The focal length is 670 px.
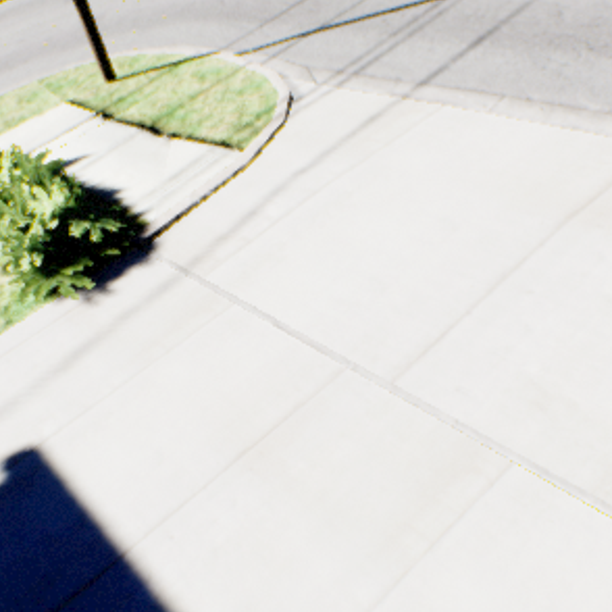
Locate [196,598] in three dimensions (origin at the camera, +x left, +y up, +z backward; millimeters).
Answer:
(586, -1550, -3385)

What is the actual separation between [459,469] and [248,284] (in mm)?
2444

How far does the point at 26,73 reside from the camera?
11902 mm

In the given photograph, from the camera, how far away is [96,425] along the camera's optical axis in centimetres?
453

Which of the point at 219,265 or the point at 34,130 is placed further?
the point at 34,130

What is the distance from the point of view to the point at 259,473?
3950 millimetres

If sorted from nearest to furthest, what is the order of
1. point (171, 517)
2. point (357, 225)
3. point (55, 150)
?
point (171, 517) < point (357, 225) < point (55, 150)

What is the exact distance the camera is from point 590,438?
3725 millimetres

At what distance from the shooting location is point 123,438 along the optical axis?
439cm

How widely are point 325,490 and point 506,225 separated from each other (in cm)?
263

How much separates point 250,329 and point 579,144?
3.29 m

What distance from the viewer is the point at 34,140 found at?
894 centimetres

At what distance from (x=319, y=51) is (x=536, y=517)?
294 inches

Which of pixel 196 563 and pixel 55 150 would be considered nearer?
pixel 196 563

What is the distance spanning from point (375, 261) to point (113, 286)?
2.35 m

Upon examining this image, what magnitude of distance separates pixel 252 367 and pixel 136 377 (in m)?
0.91

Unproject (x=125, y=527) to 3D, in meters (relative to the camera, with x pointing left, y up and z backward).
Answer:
(1.08, -1.33, -3.82)

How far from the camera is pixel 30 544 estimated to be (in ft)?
12.6

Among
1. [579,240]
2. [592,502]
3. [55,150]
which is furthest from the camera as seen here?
[55,150]

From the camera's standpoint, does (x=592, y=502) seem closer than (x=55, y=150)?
Yes

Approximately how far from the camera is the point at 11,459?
4.44 m

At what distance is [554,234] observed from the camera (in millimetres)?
5070

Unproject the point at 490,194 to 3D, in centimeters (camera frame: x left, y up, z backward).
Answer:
(-147, 88, -566)
